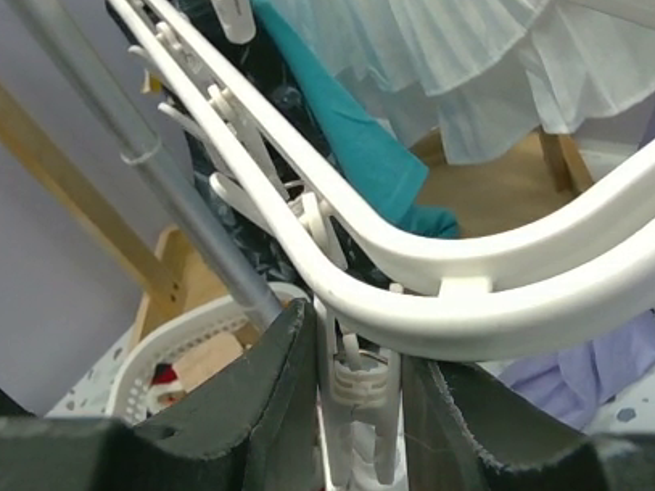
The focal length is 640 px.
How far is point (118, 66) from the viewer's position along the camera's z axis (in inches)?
31.72

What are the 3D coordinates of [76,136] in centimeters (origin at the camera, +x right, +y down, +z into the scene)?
(-29.9, -13.1, 77.1)

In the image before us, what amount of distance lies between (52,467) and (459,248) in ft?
0.26

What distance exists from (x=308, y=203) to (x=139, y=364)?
0.62 metres

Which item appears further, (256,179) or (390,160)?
(390,160)

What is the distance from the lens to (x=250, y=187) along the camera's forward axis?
145mm

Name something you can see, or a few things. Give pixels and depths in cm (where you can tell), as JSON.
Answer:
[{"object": "clip", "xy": [361, 400], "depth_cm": 12.9}, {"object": "hanger", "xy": [562, 279]}]

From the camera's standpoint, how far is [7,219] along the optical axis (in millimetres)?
778

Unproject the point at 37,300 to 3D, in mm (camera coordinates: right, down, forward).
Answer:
(-369, 70, 828)

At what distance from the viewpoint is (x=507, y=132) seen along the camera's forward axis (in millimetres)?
493

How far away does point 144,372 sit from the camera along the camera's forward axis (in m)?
0.71

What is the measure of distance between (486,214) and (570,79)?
359 millimetres

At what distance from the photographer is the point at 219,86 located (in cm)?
19.1

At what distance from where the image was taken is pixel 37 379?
0.85 meters

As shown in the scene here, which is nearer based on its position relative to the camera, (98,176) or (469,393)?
(469,393)

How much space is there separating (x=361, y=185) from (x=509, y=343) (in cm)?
38.9

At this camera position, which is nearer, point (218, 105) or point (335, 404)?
point (335, 404)

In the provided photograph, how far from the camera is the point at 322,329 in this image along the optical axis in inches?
5.18
